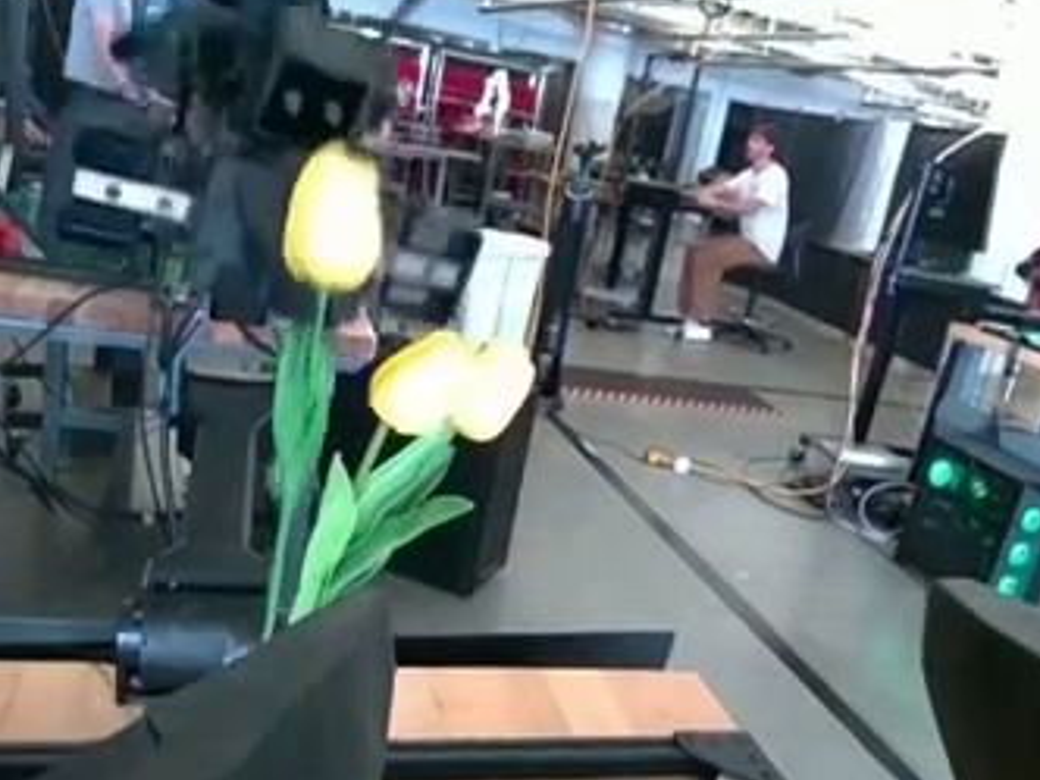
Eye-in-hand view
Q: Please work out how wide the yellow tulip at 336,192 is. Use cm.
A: About 3.8 cm.
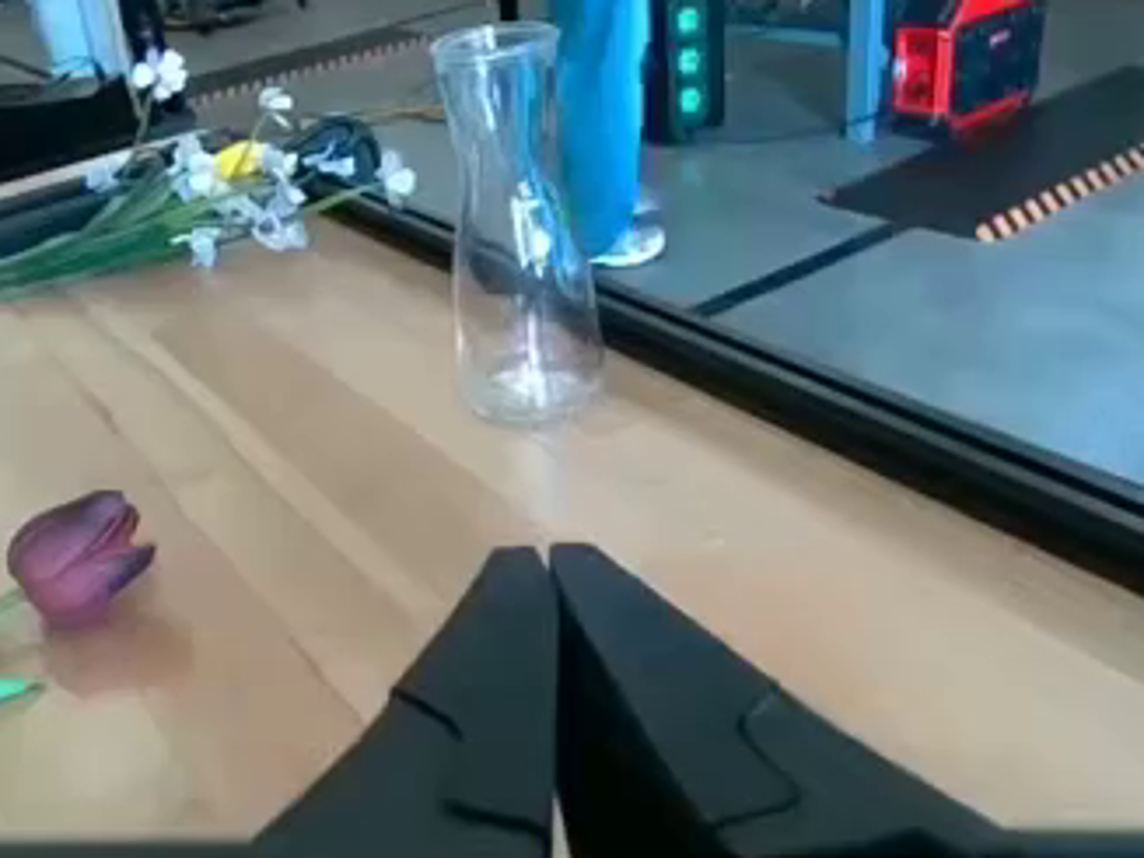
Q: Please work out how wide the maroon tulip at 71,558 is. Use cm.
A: About 4.4 cm.
